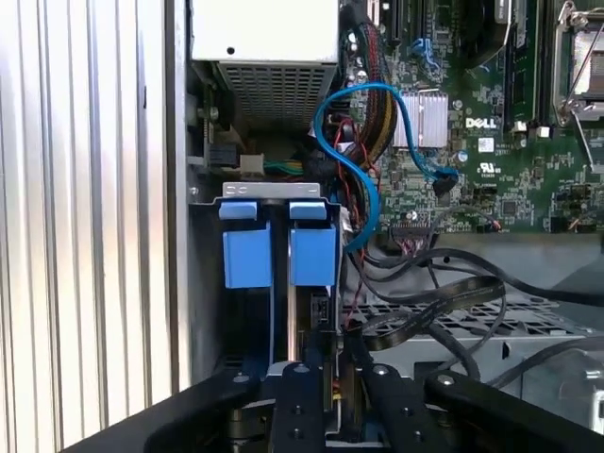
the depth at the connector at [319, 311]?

About 17.9 cm

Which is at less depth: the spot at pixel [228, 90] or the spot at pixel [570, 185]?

The spot at pixel [228, 90]

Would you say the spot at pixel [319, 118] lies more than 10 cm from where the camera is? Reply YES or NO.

YES

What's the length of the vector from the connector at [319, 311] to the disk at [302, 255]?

About 3.0 cm

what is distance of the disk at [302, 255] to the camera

About 17.2 cm

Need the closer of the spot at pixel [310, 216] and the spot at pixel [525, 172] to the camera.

The spot at pixel [310, 216]

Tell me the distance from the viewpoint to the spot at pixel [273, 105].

About 22.2 cm

